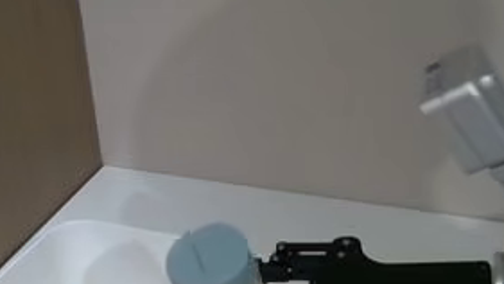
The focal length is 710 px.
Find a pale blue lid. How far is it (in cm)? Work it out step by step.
Position in the image: (210, 270)
Edges: (171, 281), (252, 258)
Size in the image = √((252 - 171)² + (281 - 258)²) = 84 px
Real size ≈ 4.7 cm
Distance from the camera = focal length × real size / size in the image = 710 × 4.7 / 84 = 39.7 cm
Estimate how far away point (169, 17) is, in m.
0.79
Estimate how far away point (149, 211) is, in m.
0.84
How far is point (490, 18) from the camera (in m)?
0.67
